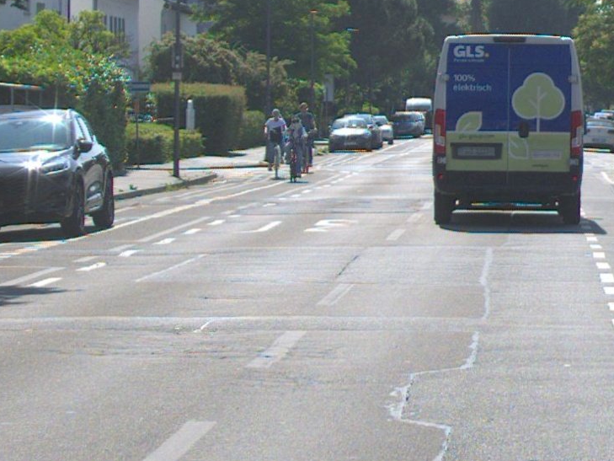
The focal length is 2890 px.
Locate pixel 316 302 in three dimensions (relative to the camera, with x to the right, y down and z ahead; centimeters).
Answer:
(7, 56, 2265)

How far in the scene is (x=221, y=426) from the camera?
13747 millimetres

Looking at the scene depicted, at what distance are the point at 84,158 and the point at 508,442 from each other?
24112mm

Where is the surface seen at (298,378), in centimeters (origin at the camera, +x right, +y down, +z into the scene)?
(-5, 83, 1627)

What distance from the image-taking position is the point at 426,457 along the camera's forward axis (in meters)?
12.6

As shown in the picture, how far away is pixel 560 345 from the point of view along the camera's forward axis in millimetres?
18661

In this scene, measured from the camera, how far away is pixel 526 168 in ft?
125

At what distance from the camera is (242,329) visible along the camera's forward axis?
2005cm

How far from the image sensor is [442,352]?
58.5ft

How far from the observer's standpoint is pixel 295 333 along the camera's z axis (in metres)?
19.5

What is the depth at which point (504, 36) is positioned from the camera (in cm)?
3825

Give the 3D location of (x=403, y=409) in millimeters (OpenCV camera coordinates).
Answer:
(487, 904, 14713)

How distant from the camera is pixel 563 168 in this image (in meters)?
38.1
